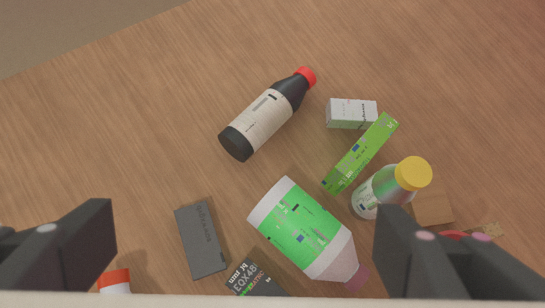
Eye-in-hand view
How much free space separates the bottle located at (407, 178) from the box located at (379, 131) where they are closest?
0.5 inches
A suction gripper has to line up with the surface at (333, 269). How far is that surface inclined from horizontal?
49 degrees
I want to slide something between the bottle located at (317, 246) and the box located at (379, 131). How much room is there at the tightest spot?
1.3 inches
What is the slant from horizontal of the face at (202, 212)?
0 degrees
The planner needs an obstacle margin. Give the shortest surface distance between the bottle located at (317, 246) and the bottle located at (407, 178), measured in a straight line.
1.2 inches
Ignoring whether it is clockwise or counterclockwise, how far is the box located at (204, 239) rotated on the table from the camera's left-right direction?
70 degrees
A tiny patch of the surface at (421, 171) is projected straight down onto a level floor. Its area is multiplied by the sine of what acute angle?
90 degrees
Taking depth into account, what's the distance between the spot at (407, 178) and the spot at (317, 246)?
4.3 inches
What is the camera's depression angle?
68 degrees
